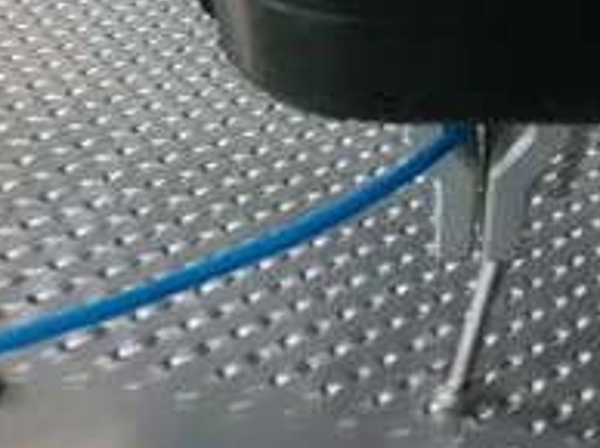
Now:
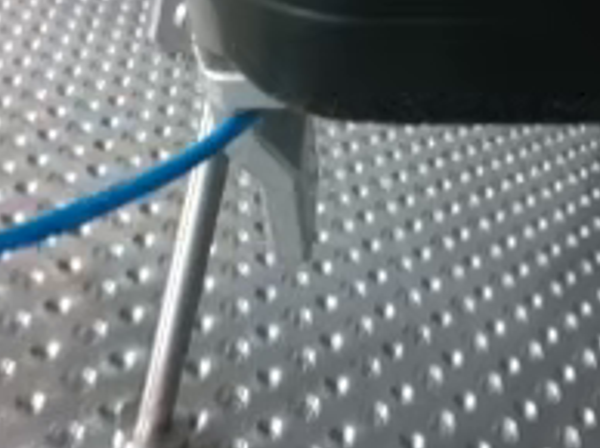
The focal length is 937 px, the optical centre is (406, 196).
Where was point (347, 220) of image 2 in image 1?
[596, 218]
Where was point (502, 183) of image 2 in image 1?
out of view
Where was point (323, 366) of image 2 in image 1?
[569, 342]
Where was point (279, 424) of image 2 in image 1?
[539, 384]
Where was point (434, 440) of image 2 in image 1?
out of view
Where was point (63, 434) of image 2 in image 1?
[404, 381]
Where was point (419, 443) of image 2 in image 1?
out of view
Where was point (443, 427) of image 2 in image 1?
out of view
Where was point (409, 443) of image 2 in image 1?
out of view
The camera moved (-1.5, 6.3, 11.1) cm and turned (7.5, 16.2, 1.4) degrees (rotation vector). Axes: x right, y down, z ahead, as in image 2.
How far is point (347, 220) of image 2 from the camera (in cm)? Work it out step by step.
In image 1: (596, 218)
Lens distortion: small
Without the rotation = (596, 218) rotated by (-7.5, -16.2, -1.4) degrees = (331, 340)
Shift in y = 340 - 220 = 120 px
Pixels from centre = 340 - 196 = 144 px
Depth = (focal length · move down - pixels from centre · move ahead) / shift = (937 · 6.3 - 144 · 11.1) / 120 = (5903.1 - 1598.4) / 120 = 4304.7 / 120 = 35.9 cm
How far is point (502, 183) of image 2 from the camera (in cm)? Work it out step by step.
In image 1: out of view, so can't triangulate
Estimated depth ≈ 42.8 cm
